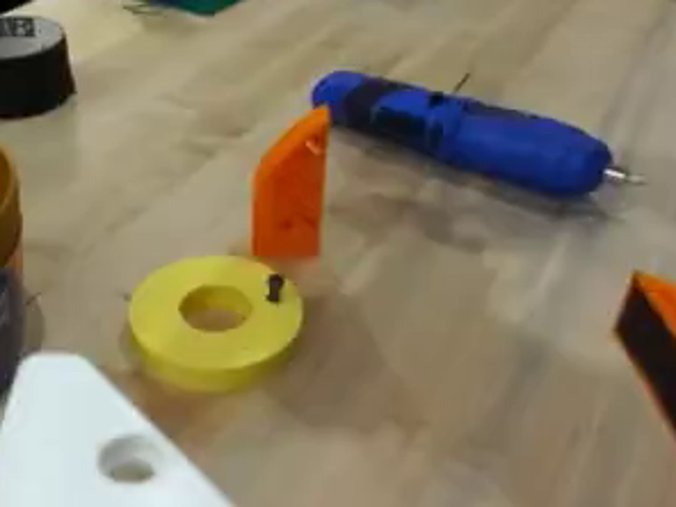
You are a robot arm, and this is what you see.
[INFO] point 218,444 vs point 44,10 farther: Point 44,10.
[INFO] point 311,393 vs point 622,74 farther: Point 622,74.
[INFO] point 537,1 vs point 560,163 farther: Point 537,1.
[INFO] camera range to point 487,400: 406 mm.
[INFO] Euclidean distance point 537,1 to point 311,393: 604 mm.
